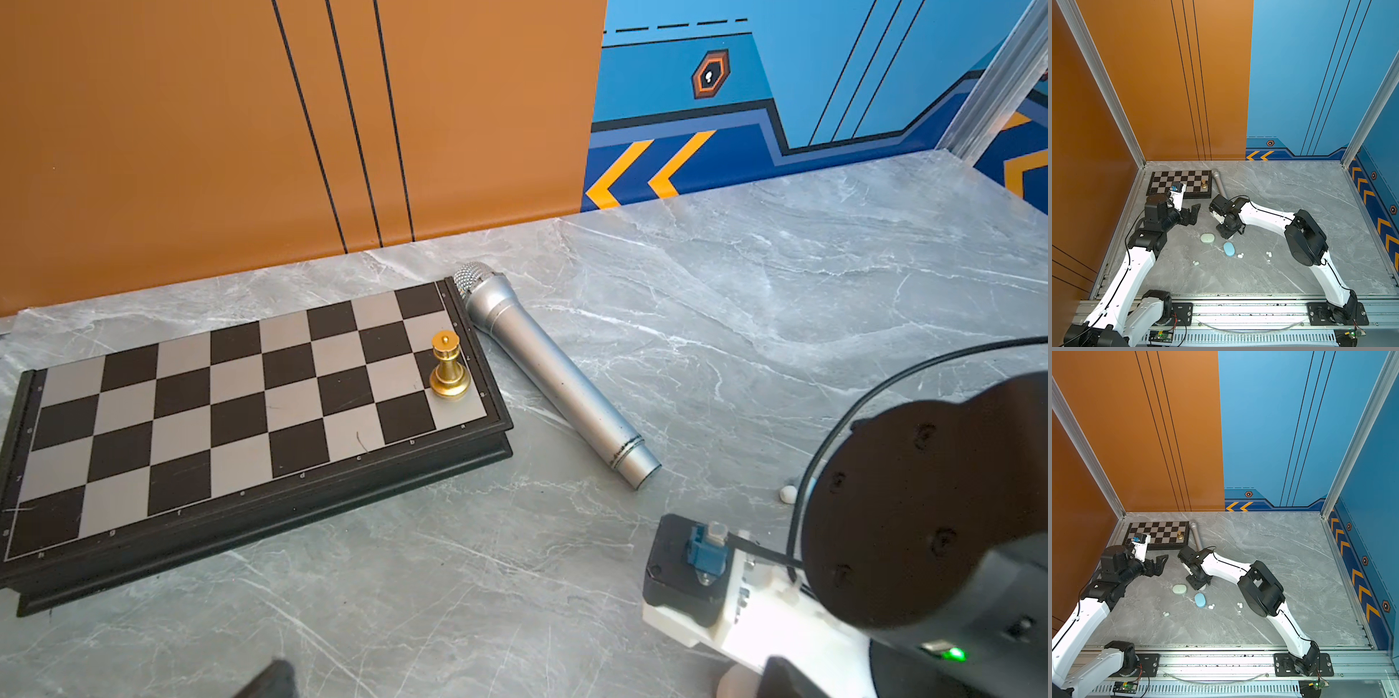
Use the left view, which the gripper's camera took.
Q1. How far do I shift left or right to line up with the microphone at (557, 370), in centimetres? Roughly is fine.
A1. It comes to 3 cm to the right.

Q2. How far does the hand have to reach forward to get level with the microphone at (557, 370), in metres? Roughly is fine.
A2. Around 0.29 m to go.

